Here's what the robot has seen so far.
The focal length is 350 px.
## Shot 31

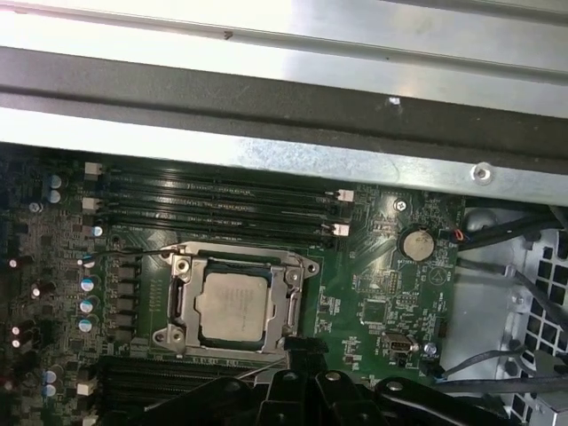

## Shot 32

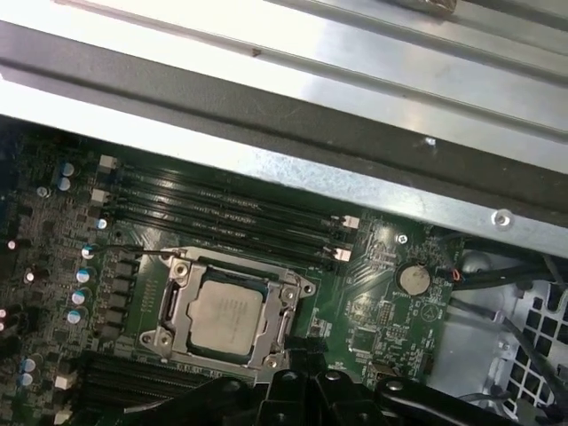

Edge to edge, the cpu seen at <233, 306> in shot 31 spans 4.5 cm.
